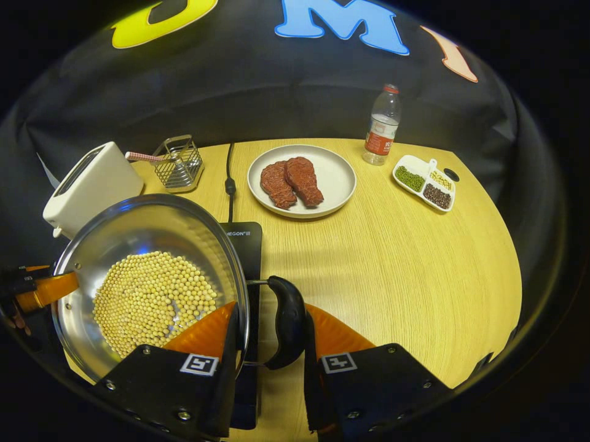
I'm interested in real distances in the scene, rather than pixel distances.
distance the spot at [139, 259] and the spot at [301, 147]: about 40.0 centimeters
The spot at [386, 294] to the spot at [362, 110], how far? about 48.7 centimeters
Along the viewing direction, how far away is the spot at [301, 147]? about 42.1 centimeters
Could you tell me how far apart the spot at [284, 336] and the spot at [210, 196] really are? about 33.5 centimeters
